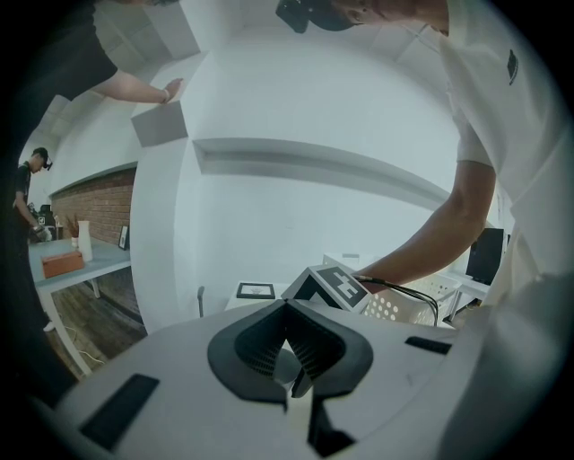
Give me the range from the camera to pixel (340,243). around 78.2 centimetres
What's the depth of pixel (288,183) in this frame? around 74.5 centimetres
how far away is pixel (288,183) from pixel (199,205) around 55.1 centimetres
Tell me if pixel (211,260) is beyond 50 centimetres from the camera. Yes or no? yes
